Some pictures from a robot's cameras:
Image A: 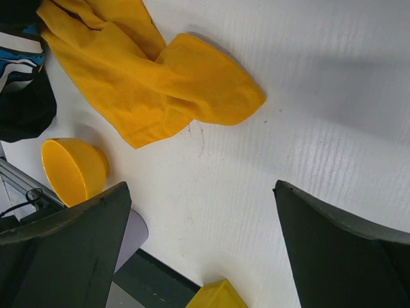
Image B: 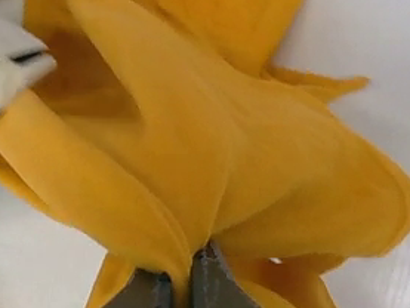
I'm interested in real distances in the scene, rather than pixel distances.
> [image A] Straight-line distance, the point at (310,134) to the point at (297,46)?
6.8 cm.
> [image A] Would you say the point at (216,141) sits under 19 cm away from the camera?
No.
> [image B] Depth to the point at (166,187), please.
14.1 cm.
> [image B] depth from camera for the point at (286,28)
40.1 cm.
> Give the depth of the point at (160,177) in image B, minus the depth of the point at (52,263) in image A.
7.0 cm.
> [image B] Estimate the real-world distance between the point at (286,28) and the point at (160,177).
28.1 cm.
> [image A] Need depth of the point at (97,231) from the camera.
10.4 cm.
